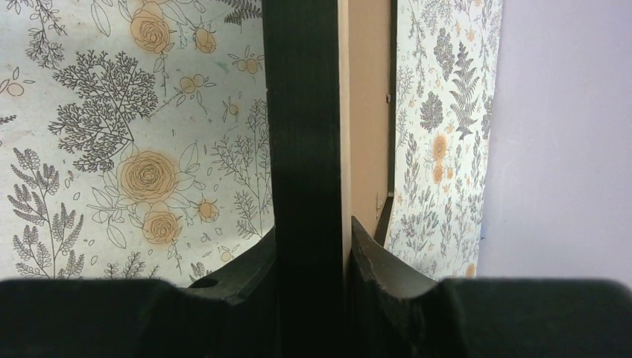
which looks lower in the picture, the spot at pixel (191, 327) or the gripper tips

The spot at pixel (191, 327)

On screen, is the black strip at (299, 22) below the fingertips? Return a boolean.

False

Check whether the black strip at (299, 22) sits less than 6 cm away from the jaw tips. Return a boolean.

False

